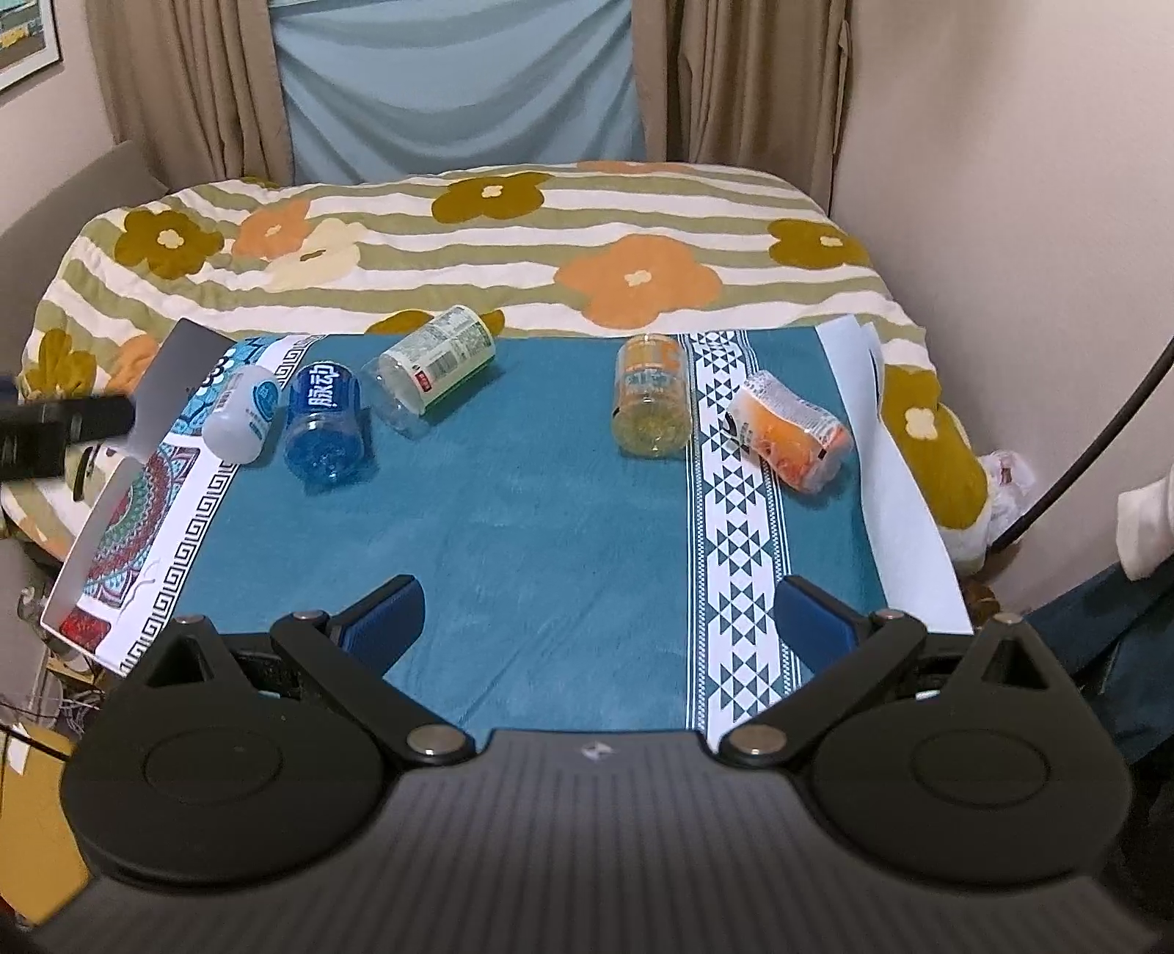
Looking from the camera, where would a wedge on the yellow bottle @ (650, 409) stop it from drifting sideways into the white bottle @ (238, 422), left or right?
Left

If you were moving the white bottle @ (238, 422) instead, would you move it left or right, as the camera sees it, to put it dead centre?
Right

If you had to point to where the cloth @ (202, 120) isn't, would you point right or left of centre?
Right

